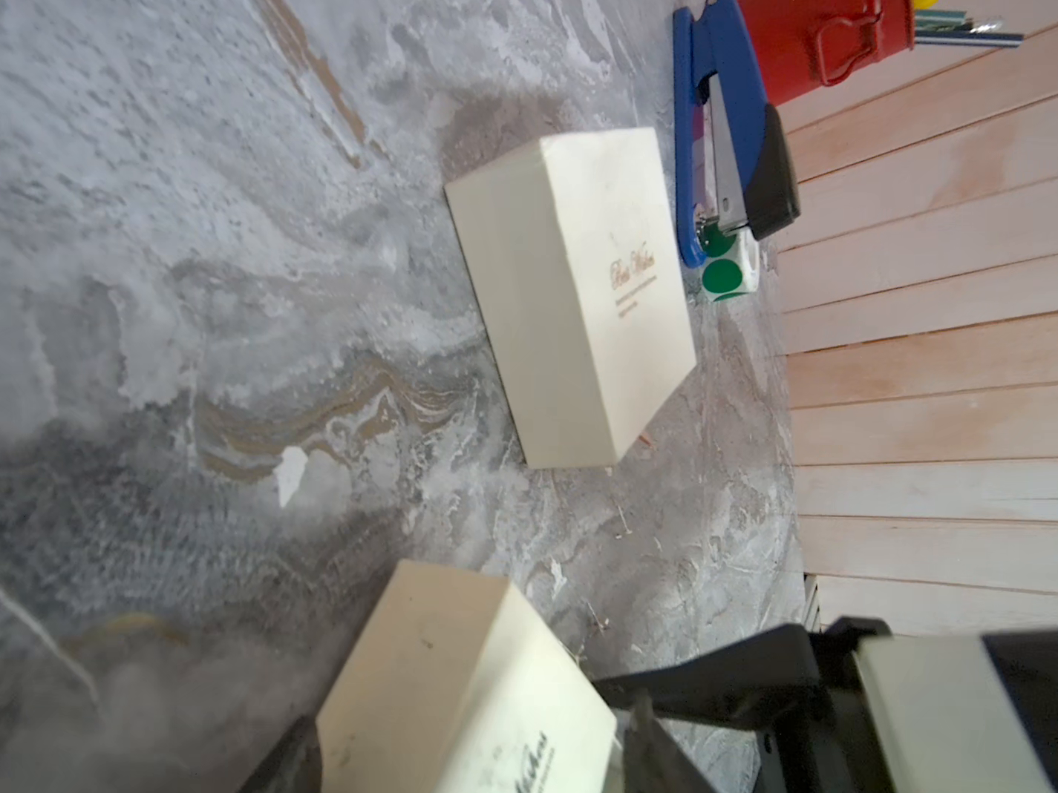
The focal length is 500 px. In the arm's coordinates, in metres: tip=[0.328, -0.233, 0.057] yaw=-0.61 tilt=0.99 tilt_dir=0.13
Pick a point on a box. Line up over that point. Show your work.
Box: at (563, 211)
Spot straight below the gripper: (473, 731)
Gap right in the image ≈ 0.039 m
Gap up in the image ≈ 0.117 m
Image right, in the arm's axes = (cos(yaw), sin(yaw)) = (cos(-0.61), sin(-0.61)) = (0.820, -0.573)
Image up, in the arm's axes = (-sin(yaw), cos(yaw)) = (0.573, 0.820)
Move = gap right × image right + gap up × image up = 0.039 × (0.820, -0.573) + 0.117 × (0.573, 0.820) = (0.099, 0.074) m
Goal = tip + move = (0.328, -0.233) + (0.099, 0.074) = (0.427, -0.159) m
Distance to move = √(0.099² + 0.074²) = 0.124 m
Lined up already (within 0.02 m)? 0.124 ≥ 0.02, so no
